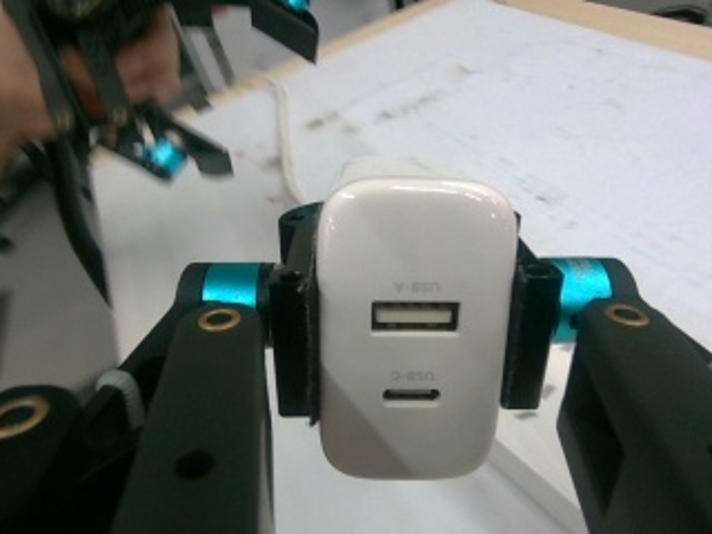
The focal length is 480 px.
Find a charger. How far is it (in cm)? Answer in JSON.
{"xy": [417, 228], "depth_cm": 8.5}
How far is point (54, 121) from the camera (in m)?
0.20
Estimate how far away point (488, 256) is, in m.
0.09
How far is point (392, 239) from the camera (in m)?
0.09
